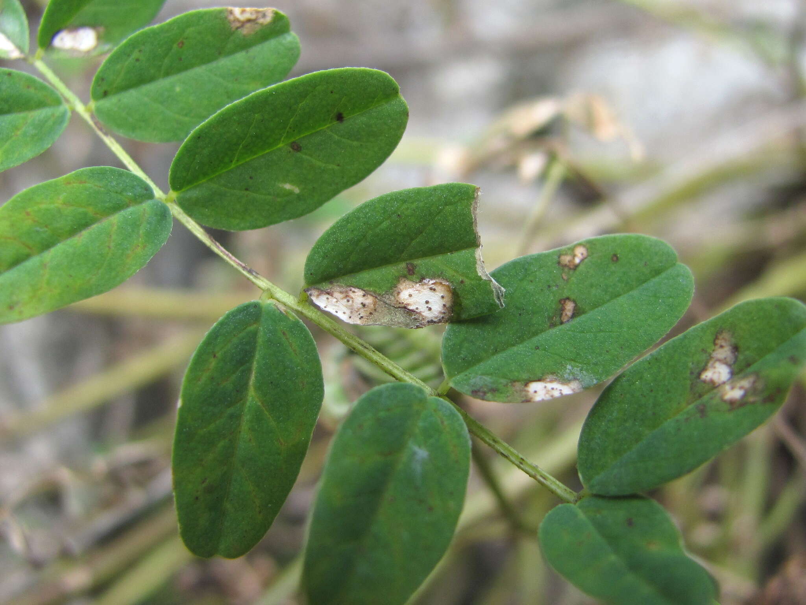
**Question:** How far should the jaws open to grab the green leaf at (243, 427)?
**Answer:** 0.8 cm

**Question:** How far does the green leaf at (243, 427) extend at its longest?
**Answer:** 1.5 cm

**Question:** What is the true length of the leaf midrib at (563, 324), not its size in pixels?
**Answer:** 1.6 cm

